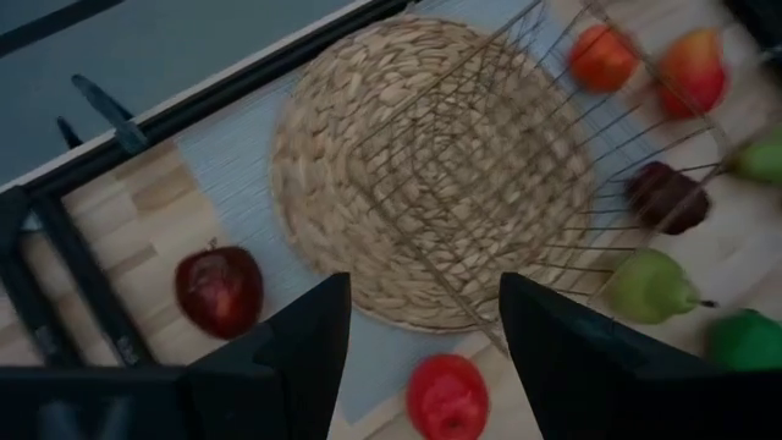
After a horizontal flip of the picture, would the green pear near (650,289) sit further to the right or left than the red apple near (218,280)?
left
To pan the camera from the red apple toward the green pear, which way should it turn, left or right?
right
